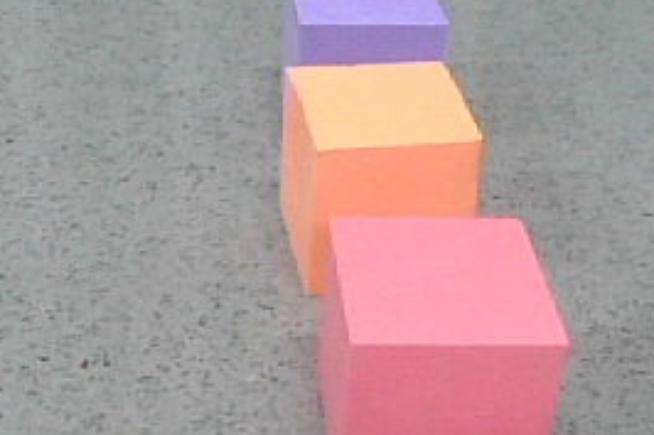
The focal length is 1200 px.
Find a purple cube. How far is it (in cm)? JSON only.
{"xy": [350, 13], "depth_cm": 49.0}
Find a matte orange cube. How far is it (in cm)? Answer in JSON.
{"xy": [382, 141], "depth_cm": 40.4}
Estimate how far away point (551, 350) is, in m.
0.32
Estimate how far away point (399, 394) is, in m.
0.33
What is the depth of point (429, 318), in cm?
32.9
